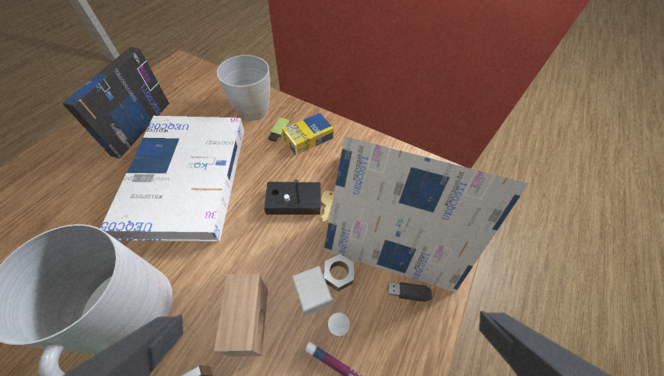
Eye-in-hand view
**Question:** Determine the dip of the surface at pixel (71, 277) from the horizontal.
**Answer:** about 90 deg

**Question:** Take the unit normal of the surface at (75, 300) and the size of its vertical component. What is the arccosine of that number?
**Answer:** about 89 deg

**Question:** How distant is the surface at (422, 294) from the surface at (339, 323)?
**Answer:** about 9.4 centimetres

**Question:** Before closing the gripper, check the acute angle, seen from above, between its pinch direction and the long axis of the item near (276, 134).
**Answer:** about 70 deg

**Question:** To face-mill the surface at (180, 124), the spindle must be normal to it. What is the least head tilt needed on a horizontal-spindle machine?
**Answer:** about 90 deg

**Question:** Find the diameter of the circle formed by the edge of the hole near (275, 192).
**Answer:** about 0.9 centimetres

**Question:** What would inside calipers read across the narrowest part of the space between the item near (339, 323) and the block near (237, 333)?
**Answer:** about 6.5 centimetres

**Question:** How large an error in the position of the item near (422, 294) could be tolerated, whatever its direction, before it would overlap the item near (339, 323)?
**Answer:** about 5.0 centimetres

